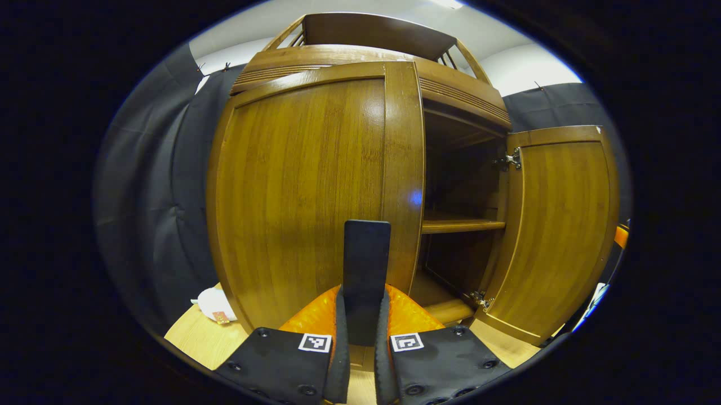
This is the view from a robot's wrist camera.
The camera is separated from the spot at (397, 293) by 11.5cm.
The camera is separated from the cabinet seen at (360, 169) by 15.8cm.
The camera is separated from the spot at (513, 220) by 25.4cm.
